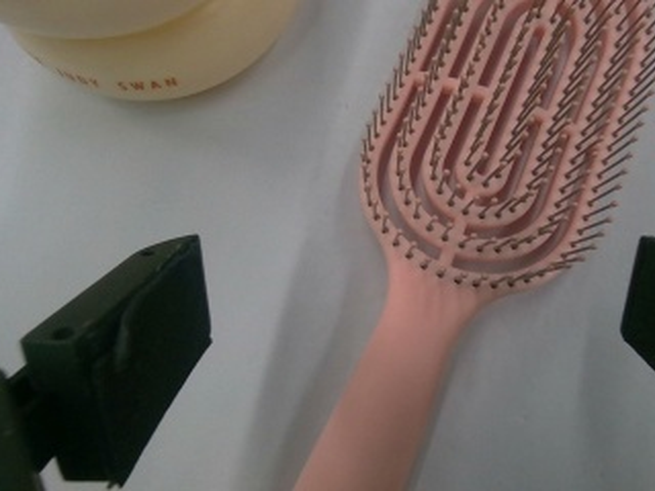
Prompt: Give me the depth of the brush seen at column 508, row 154.
1. 5.0 in
2. 9.7 in
Response: 1

Prompt: Estimate how far point column 412, row 140 lies from point column 594, row 193 in the physical scene.
1. 2.3 in
2. 4.9 in
Response: 1

Prompt: Depth to point column 594, row 193, please.
1. 5.0 in
2. 3.0 in
Response: 1

Prompt: Depth of point column 520, row 436 from the viewer?
1. 2.9 in
2. 8.5 in
3. 14.7 in
4. 5.0 in
Response: 4

Prompt: Please report the distance between the lens and point column 230, row 266.
1. 9.2 in
2. 14.6 in
3. 5.8 in
4. 23.0 in
Response: 3

Prompt: depth from camera for point column 486, row 74
1. 10.3 in
2. 2.7 in
3. 5.3 in
Response: 3

Prompt: Give the depth of point column 209, row 422 relative to the camera.
1. 9.2 in
2. 15.3 in
3. 5.5 in
Response: 3

